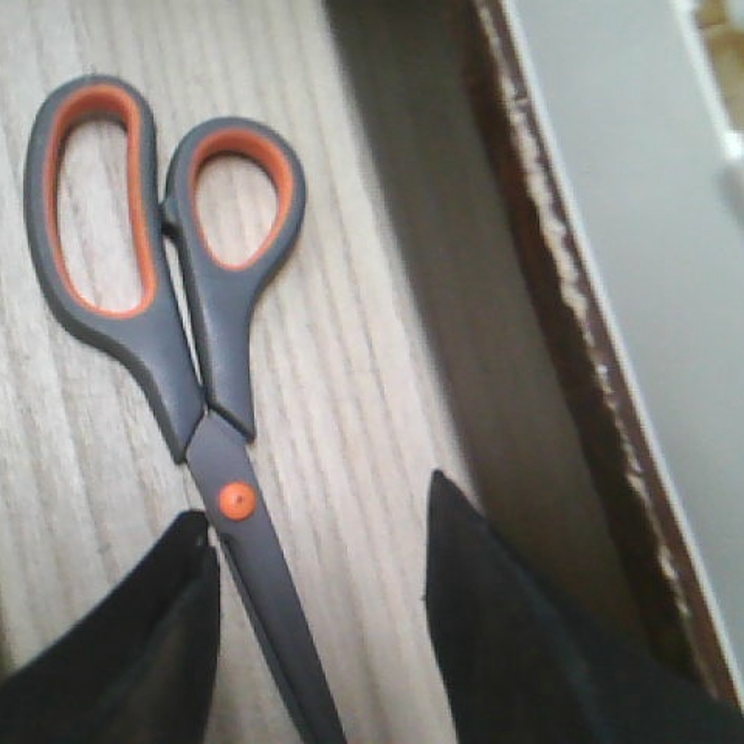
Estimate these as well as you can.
Query: Guess how far the scissors is from the lens. No need to be exact.
Result: About 20 cm.
Query: How far left or right should I steer the arm to line up with the scissors? No need to be exact.
Result: That's 3 cm left.
